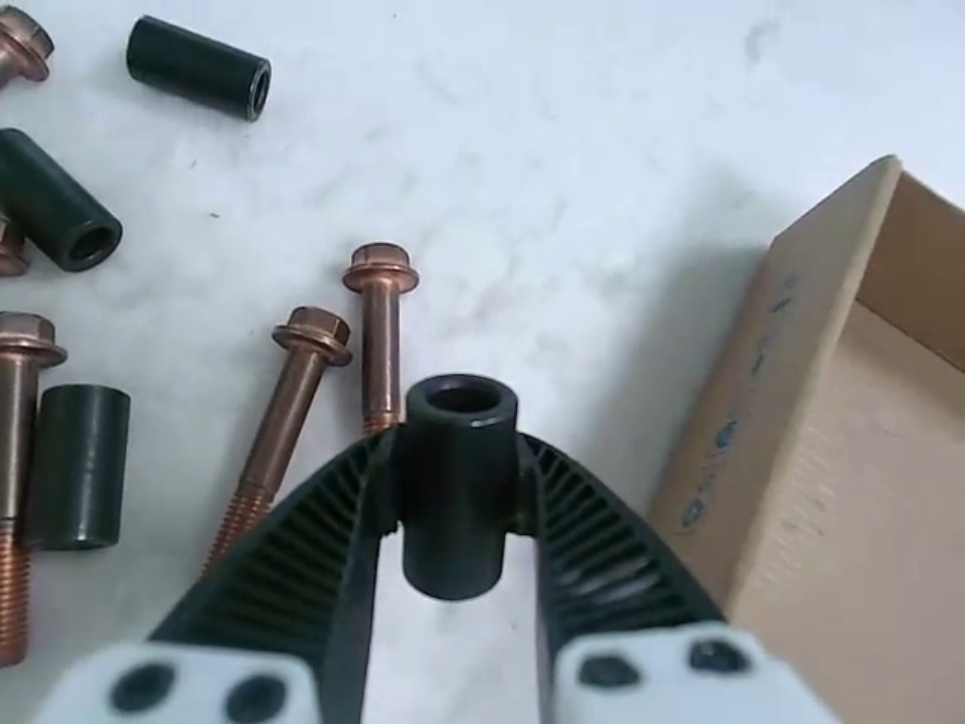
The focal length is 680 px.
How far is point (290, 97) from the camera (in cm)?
21.9
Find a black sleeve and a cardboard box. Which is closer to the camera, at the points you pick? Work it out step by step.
Black sleeve: at (457, 490), depth ≈ 12.0 cm
Cardboard box: at (845, 451), depth ≈ 22.1 cm
Compare the depths: 12.0 < 22.1
Answer: black sleeve
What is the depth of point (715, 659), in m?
0.080
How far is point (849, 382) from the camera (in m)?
0.228
